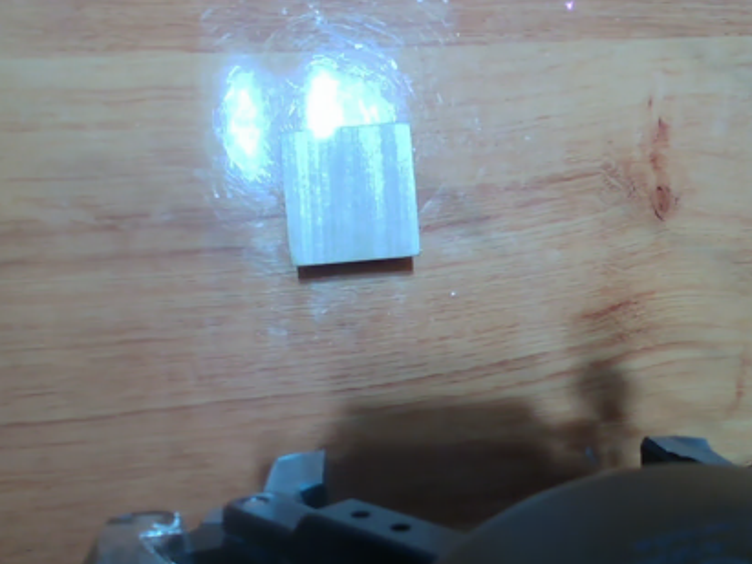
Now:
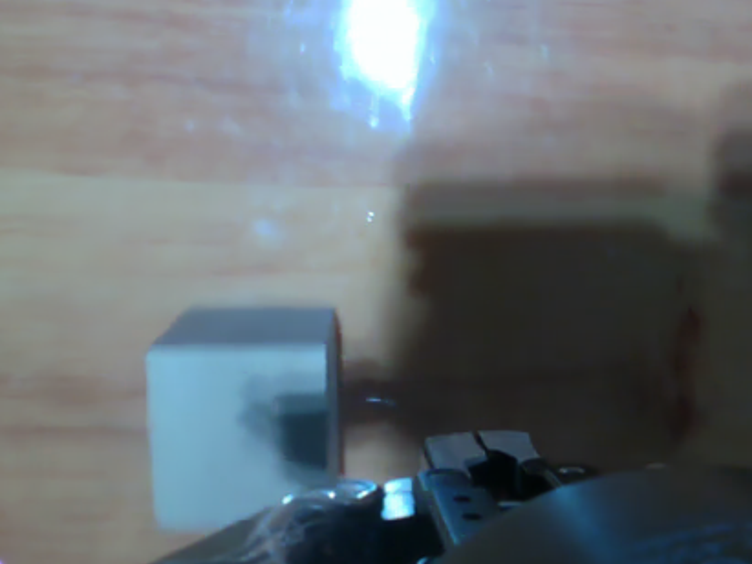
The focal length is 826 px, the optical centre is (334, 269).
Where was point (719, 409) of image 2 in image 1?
[690, 195]
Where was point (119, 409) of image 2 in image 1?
[235, 233]
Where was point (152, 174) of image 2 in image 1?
[257, 48]
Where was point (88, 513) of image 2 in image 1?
[211, 321]
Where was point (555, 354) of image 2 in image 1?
[565, 162]
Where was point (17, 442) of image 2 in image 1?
[153, 266]
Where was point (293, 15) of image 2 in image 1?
out of view
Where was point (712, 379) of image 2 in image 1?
[681, 173]
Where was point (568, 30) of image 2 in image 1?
out of view
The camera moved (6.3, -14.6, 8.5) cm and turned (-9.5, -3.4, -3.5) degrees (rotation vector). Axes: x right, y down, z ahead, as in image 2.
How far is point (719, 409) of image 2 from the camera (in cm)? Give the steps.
Same point in image 1: (690, 195)
Lens distortion: small
Corrected for the turn = (690, 195) rotated by (9.5, 3.4, 3.5) degrees = (769, 74)
Disparity in y = 74 - 409 = -335 px
Pixels from centre = 74 - 269 = -195 px
Depth = (focal length × move down - pixels from centre × move ahead) / disparity = (826 × (-14.6) - (-195) × 8.5) / (-335) = (-12059.6 - (-1657.5)) / (-335) = -10402.1 / (-335) = 31.1 cm
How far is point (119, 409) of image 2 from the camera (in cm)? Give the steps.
Same point in image 1: (235, 233)
Lens distortion: small
Corrected for the turn = (235, 233) rotated by (9.5, 3.4, 3.5) degrees = (290, 89)
Disparity in y = 89 - 409 = -320 px
Pixels from centre = 89 - 269 = -180 px
Depth = (focal length × move down - pixels from centre × move ahead) / disparity = (826 × (-14.6) - (-180) × 8.5) / (-320) = (-12059.6 - (-1530)) / (-320) = -10529.6 / (-320) = 32.9 cm
